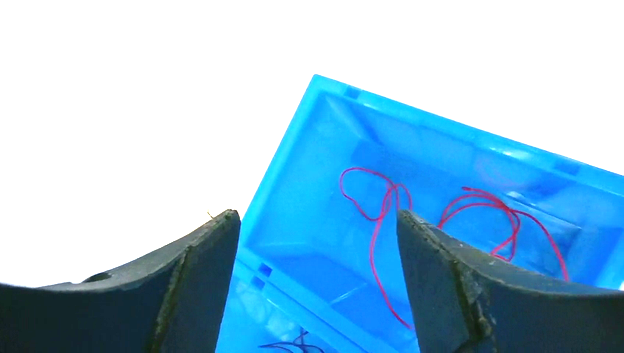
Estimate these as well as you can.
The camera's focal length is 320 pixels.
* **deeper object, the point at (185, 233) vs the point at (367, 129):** The point at (185, 233)
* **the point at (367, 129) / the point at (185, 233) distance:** 10.7 inches
